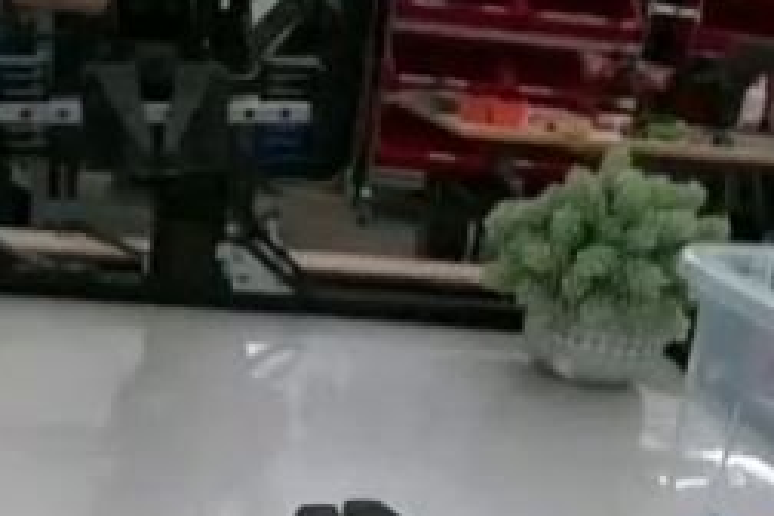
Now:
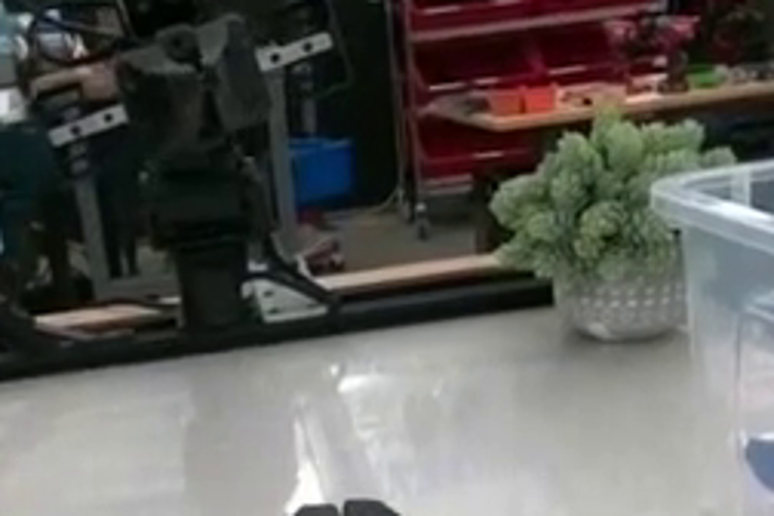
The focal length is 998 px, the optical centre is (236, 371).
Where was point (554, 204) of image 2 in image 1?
[551, 236]
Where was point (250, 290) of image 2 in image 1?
[223, 252]
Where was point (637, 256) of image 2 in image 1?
[618, 305]
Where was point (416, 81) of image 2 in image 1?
[388, 67]
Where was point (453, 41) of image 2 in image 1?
[433, 36]
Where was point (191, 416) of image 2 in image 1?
[144, 367]
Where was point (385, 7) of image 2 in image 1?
out of view
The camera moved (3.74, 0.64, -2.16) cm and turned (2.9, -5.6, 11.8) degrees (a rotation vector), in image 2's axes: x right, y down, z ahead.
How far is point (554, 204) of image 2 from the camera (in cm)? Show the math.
Same point in image 1: (551, 236)
Lens distortion: small
With the camera's turn undone = (551, 236) rotated by (-2.9, 5.6, -11.8) degrees = (628, 210)
Parallax in x = 628 - 554 = 74 px
Pixels from centre = 628 - 236 = 392 px
Depth = (focal length * move right - pixels from centre * move ahead) / parallax = (998 * 3.74 - 392 * (-2.16)) / 74 = (3732.52 - (-846.72)) / 74 = 4579.24 / 74 = 61.9 cm
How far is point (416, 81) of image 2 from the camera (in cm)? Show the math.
Same point in image 1: (388, 67)
Lens distortion: small
With the camera's turn undone = (388, 67) rotated by (-2.9, 5.6, -11.8) degrees = (425, 82)
Parallax in x = 425 - 416 = 9 px, too small to triangulate
Depth by eye ~ 367.8 cm
